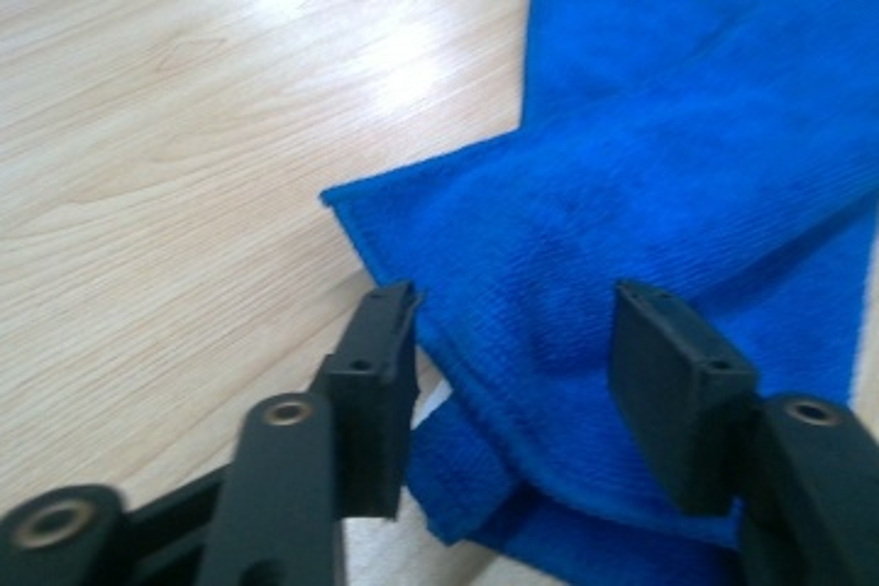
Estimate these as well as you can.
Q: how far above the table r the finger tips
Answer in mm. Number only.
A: 35
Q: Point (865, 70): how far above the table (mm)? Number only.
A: 30
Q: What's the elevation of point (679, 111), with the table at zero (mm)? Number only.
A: 26
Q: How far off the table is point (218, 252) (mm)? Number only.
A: 0
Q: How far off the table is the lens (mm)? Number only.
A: 135
